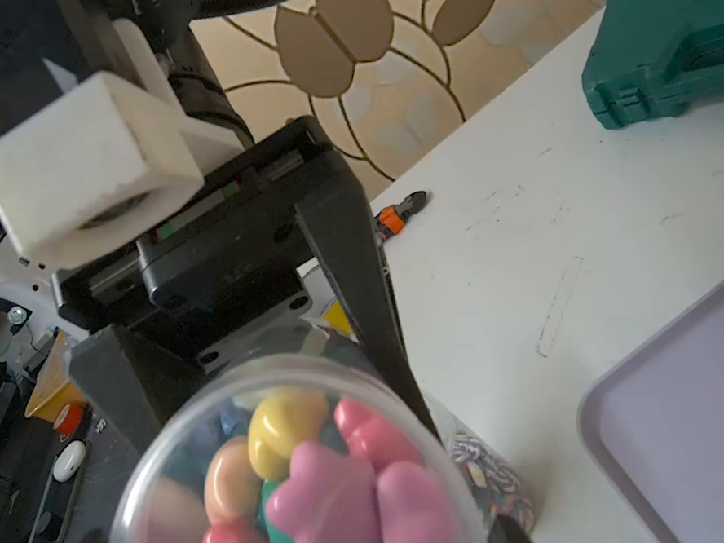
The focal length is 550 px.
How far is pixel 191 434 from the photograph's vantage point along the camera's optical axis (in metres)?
0.100

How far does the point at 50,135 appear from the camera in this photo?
0.261ft

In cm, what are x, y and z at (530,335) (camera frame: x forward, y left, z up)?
(48.1, -13.4, -4.8)

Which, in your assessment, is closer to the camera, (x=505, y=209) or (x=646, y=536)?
(x=646, y=536)

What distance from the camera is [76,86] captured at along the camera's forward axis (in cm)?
8.1

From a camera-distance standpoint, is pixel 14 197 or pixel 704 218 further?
pixel 704 218

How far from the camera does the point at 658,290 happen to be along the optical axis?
0.434m

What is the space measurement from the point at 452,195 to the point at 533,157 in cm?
9.6

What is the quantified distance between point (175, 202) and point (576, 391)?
392 mm

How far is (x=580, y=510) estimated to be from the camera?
1.260ft

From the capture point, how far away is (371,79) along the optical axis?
0.734m

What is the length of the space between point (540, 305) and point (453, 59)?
0.376 metres

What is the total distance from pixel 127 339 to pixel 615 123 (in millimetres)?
502

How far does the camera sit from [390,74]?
734mm

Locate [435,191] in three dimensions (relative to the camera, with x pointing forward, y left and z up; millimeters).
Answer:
(681, -84, 92)

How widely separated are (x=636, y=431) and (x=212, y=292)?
0.325 m

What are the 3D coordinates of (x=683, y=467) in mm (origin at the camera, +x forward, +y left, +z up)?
(362, -185, -107)

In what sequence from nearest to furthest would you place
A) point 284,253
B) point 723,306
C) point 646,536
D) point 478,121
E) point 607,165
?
point 284,253
point 646,536
point 723,306
point 607,165
point 478,121

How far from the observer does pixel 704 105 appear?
19.70 inches

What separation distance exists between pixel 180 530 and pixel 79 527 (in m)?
0.844

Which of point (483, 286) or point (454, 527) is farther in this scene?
point (483, 286)

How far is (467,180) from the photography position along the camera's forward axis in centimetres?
65.0

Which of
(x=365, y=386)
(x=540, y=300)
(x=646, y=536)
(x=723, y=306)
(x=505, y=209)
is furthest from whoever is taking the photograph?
(x=505, y=209)
